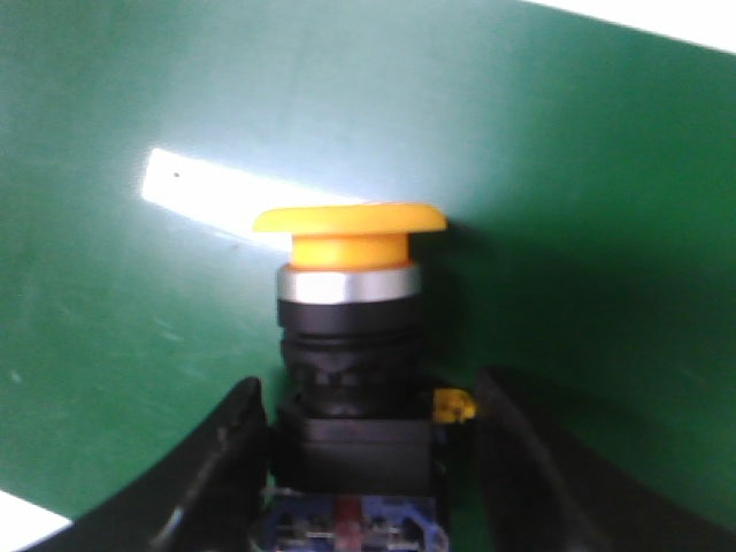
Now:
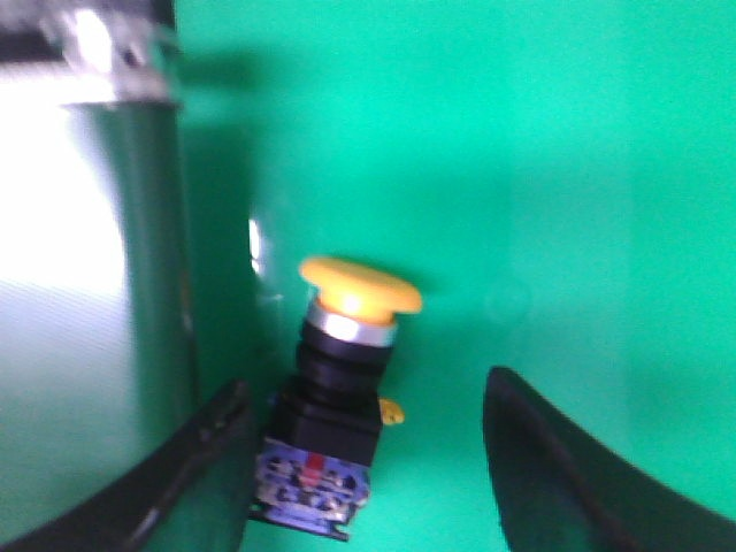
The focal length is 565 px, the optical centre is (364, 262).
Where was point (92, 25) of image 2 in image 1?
out of view
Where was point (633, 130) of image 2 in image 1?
out of view
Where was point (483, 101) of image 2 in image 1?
out of view
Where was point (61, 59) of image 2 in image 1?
out of view
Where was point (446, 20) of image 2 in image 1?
out of view
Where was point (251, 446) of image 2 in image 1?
on the gripper
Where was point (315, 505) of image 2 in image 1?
out of view
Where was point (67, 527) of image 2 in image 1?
on the gripper
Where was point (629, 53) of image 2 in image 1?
out of view
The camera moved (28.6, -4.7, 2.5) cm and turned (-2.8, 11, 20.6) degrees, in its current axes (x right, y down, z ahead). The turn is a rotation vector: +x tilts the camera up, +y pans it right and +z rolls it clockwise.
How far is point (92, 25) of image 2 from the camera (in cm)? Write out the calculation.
Match in image 1: out of view, so can't triangulate
Depth: about 11.9 cm
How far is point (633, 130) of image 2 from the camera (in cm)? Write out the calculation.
Match in image 1: out of view, so can't triangulate
Depth: about 20.0 cm
